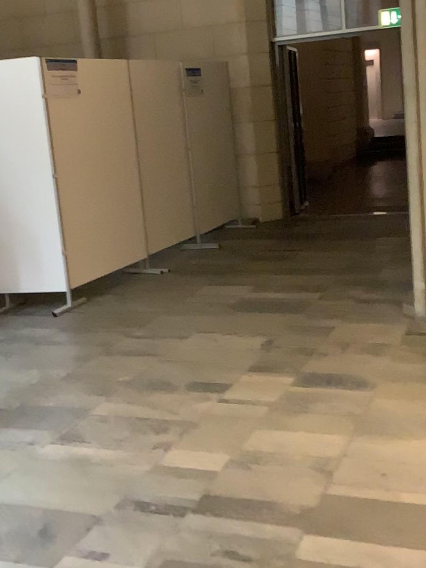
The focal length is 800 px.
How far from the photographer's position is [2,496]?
329cm

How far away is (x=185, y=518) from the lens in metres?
2.96

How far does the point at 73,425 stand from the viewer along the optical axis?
3.93 meters

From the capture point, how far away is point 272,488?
10.3 ft

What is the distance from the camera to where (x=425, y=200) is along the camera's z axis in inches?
186

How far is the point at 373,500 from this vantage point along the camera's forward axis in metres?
2.98

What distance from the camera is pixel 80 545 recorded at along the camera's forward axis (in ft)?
9.39

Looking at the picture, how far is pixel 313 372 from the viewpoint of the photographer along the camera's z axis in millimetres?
4324

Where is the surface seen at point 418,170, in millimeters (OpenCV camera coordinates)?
(1258, -697, 4805)

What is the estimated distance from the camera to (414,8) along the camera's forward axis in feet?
14.8

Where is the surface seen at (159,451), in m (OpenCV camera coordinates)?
(-0.23, 0.73, 3.54)
